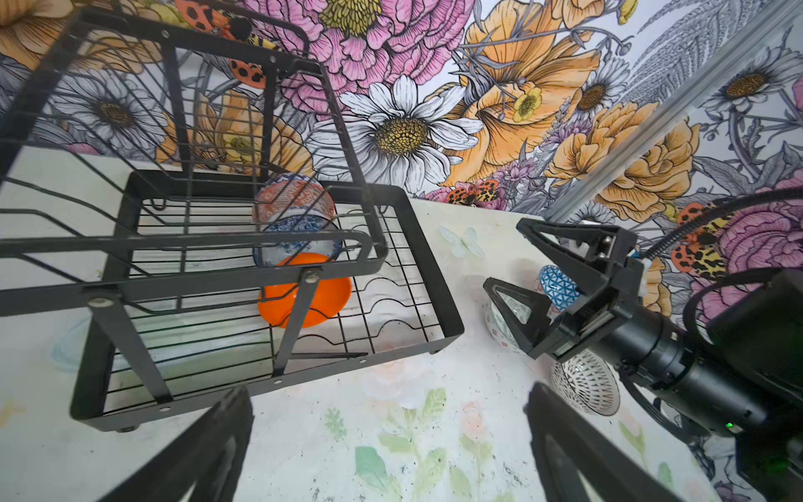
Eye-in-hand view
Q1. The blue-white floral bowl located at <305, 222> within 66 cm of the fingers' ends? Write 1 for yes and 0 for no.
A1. 1

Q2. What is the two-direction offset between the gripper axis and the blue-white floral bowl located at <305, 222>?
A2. 11.2 cm to the left and 5.3 cm down

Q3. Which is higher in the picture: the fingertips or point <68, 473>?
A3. the fingertips

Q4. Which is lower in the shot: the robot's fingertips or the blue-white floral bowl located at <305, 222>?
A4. the robot's fingertips

